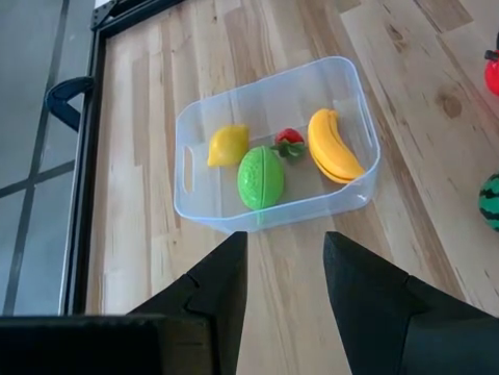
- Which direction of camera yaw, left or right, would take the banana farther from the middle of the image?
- Left
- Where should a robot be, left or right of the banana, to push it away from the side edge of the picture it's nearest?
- Right
